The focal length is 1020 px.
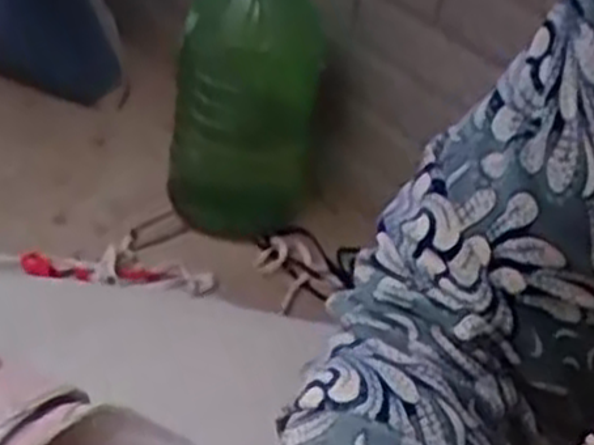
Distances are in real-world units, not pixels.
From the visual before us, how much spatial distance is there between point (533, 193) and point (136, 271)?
0.89 meters

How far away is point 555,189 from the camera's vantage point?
11.74 inches

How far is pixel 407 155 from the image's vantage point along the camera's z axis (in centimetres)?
140.8

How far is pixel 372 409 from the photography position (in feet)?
0.99

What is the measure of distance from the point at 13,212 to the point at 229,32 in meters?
0.37

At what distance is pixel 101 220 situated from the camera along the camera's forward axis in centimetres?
121.6

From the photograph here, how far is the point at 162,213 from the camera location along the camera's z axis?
1.25 m

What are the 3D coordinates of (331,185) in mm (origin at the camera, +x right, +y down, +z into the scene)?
(44, -47, 1293)

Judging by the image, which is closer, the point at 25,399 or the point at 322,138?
the point at 25,399

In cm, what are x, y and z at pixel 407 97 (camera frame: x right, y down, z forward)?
(14.8, -16.7, 137.3)

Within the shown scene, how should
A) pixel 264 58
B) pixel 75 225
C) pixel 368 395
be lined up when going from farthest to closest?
pixel 75 225 → pixel 264 58 → pixel 368 395

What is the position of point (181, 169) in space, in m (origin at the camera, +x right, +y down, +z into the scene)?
(-0.144, -0.066, 1.266)

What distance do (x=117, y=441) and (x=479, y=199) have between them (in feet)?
1.12

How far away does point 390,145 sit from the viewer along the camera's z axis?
137.7 cm

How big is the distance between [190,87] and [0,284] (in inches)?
11.93

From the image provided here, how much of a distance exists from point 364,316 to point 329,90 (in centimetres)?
89.0

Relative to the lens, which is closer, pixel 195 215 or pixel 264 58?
pixel 264 58

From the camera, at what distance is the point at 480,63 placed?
113.7 cm

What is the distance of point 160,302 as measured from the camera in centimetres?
110.1

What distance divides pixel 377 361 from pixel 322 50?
862 millimetres

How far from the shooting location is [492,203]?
31.6cm

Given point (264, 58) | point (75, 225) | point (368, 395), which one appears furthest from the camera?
point (75, 225)

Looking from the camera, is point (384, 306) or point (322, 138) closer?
point (384, 306)
